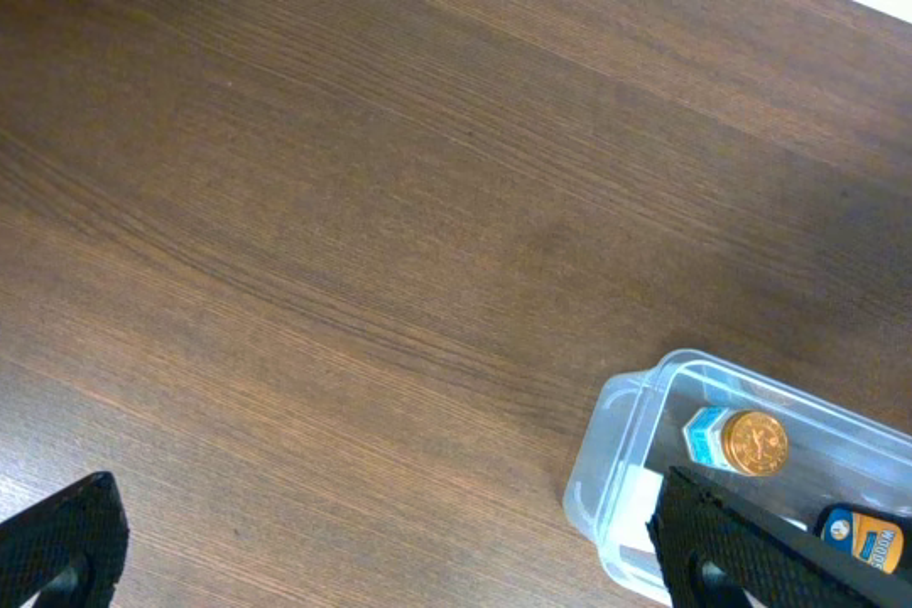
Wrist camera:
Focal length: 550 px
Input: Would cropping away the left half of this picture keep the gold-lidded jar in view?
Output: yes
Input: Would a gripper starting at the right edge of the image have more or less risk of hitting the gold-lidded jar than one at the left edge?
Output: more
